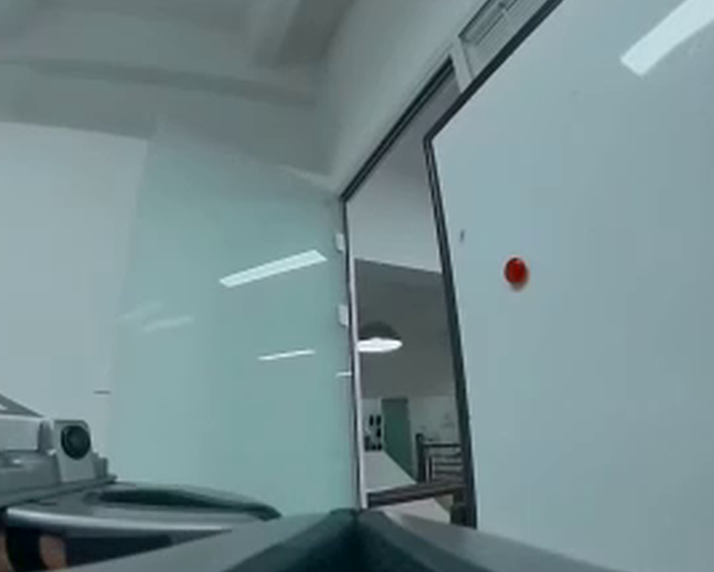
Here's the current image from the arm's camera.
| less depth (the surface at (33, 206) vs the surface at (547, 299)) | The surface at (547, 299). |
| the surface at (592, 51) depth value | 379 mm. |
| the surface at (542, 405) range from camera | 402 mm. |
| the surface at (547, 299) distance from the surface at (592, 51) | 285 mm. |
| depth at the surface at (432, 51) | 1291 mm. |
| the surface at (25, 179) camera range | 1409 mm. |
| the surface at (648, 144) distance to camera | 320 mm. |
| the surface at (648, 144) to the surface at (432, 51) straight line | 1188 mm. |
